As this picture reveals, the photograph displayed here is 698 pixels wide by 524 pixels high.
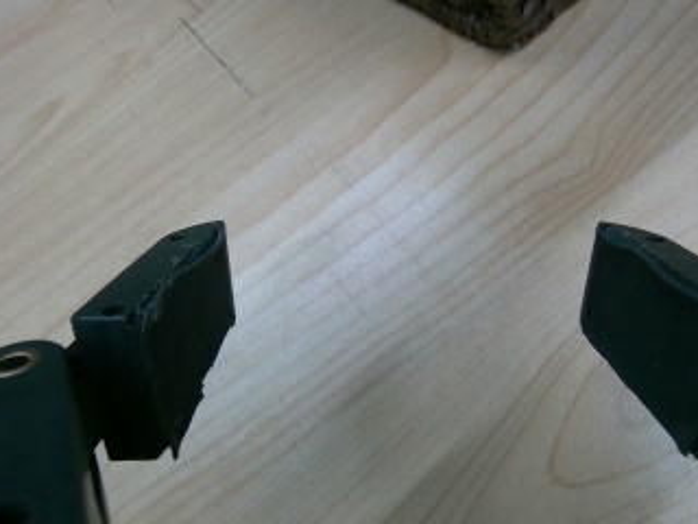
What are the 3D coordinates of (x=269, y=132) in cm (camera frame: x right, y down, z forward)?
(-2.9, -4.7, 17.3)

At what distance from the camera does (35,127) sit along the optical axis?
20.5 cm

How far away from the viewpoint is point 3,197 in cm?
19.3

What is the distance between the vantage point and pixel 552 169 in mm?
141

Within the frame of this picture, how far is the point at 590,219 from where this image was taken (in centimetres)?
13.3

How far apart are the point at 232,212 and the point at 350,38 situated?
8.2 centimetres

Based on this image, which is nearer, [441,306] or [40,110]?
[441,306]

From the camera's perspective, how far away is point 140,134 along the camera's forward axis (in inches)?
7.44

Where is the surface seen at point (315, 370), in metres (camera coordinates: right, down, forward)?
(-0.009, 0.031, 0.136)

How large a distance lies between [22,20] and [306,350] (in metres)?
0.227

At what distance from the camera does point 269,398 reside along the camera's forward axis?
136mm

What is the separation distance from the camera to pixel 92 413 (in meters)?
0.072

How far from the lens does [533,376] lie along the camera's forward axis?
121 millimetres

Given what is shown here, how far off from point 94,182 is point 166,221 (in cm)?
4.0

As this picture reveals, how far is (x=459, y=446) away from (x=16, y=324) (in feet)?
0.499

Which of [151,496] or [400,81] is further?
[400,81]

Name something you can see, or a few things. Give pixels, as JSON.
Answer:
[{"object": "basket", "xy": [491, 18]}]
